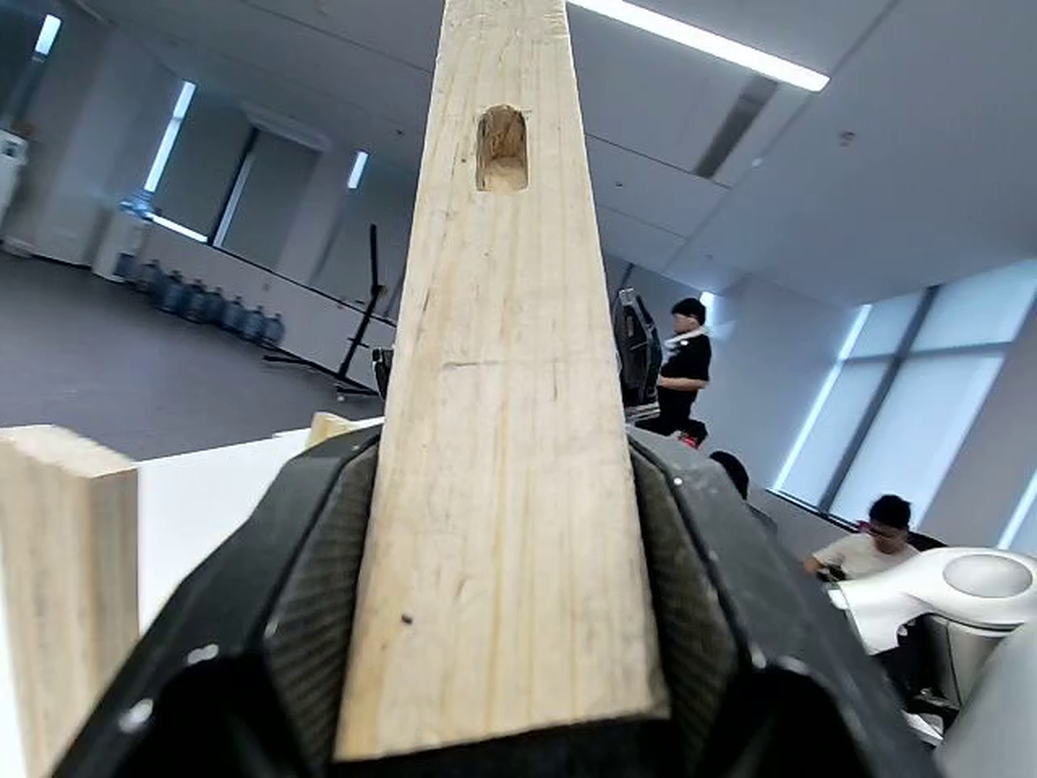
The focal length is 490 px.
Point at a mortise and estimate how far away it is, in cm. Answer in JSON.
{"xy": [503, 166], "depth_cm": 11.9}
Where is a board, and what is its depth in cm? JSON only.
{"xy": [503, 623], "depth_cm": 6.6}
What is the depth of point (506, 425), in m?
0.08
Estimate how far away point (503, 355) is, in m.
0.09
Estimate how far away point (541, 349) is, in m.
0.09
